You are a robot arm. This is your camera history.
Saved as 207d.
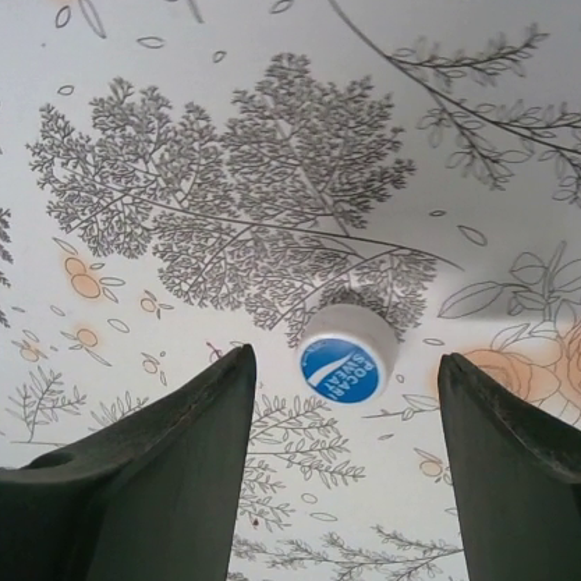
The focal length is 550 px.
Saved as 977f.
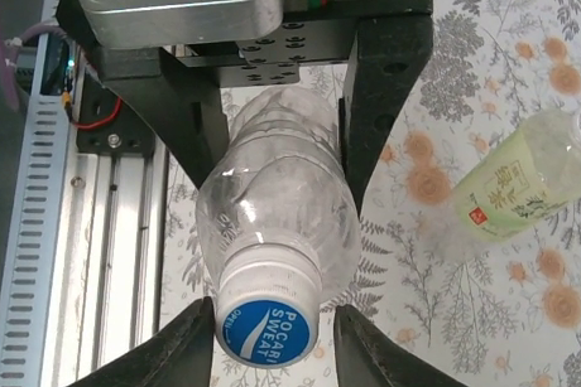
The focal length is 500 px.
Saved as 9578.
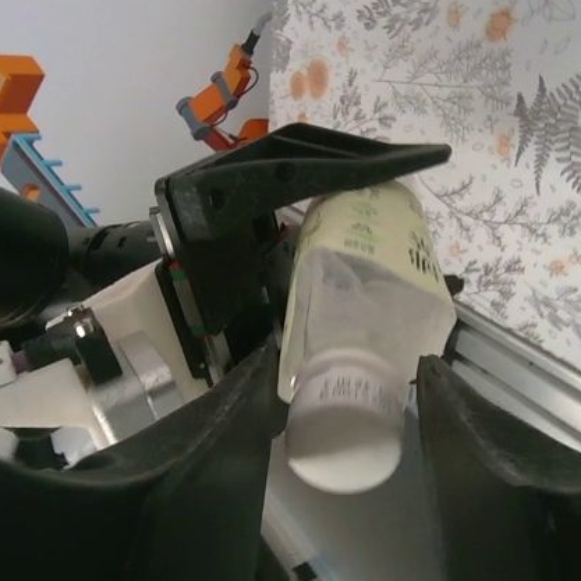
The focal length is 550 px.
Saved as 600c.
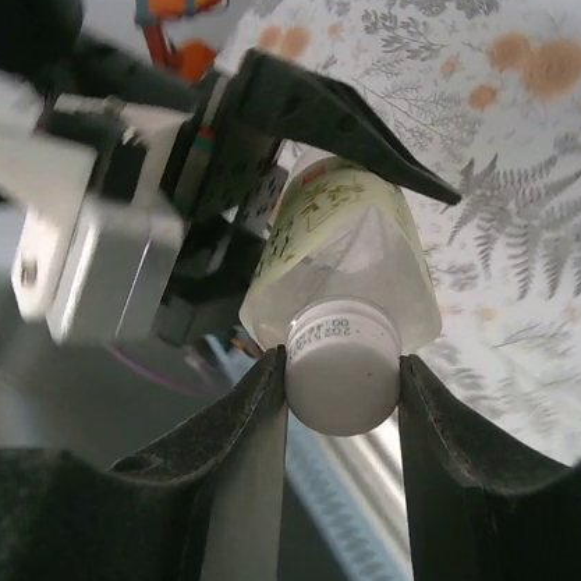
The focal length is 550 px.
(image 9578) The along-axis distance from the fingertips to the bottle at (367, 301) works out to 21 millimetres.
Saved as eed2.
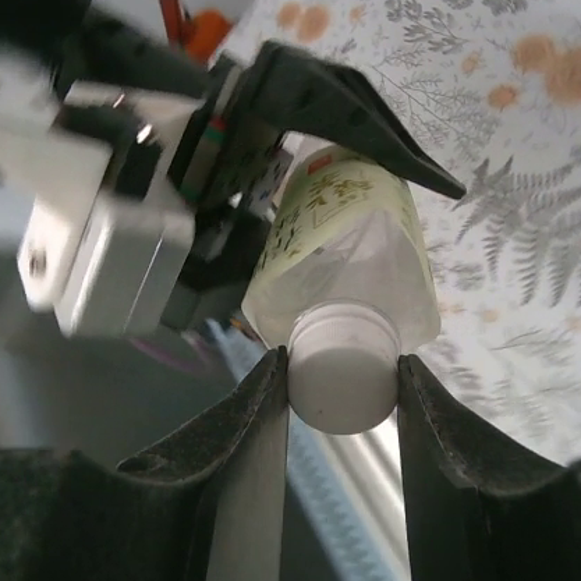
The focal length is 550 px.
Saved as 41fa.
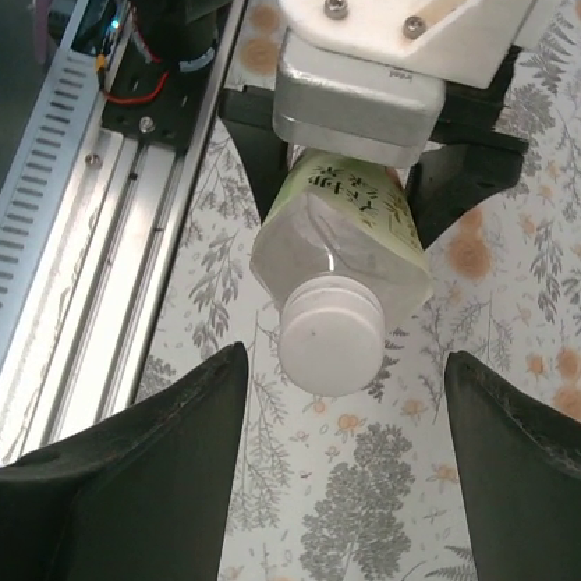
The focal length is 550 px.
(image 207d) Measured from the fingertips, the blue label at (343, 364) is 13 millimetres away.
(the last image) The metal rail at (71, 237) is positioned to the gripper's left.
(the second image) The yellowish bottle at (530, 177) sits 245 millimetres from the gripper's fingertips.
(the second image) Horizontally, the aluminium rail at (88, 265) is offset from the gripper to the left.
